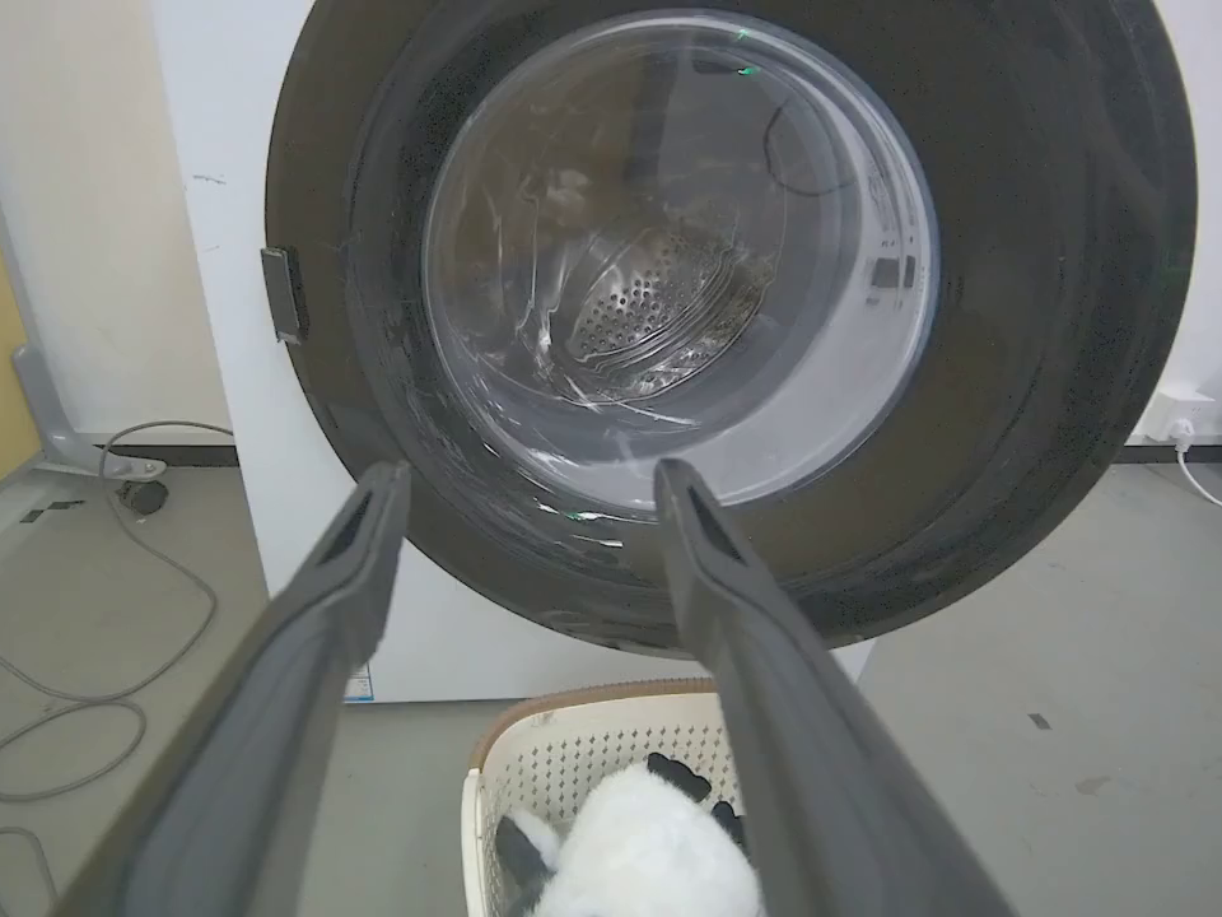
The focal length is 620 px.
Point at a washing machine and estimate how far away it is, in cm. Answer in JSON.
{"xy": [755, 237], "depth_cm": 47.0}
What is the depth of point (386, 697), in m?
0.64
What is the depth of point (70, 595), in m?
0.80
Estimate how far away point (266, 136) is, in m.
0.38
